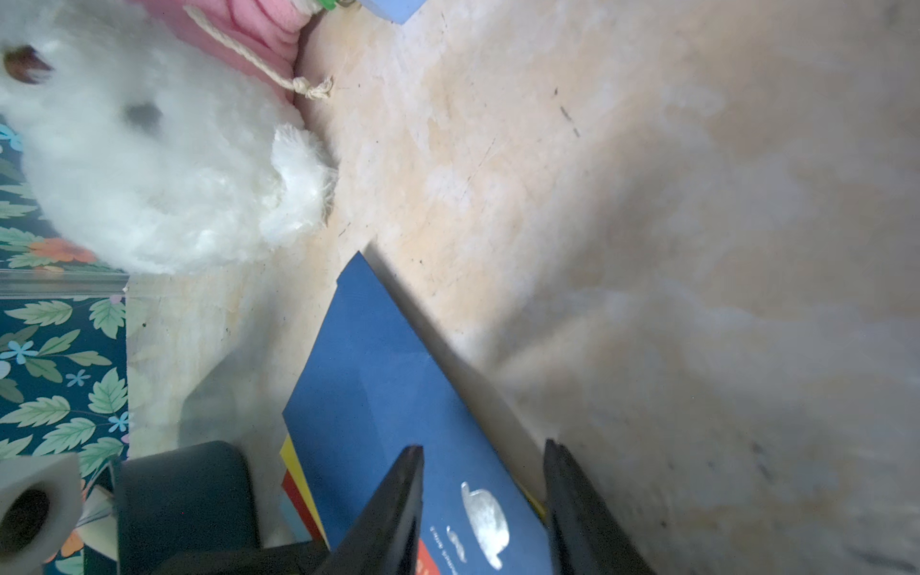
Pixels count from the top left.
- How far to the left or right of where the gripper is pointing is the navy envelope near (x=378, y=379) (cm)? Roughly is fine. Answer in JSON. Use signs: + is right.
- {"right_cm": -4}
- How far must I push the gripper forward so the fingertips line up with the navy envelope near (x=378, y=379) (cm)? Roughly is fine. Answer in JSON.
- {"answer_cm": 4}
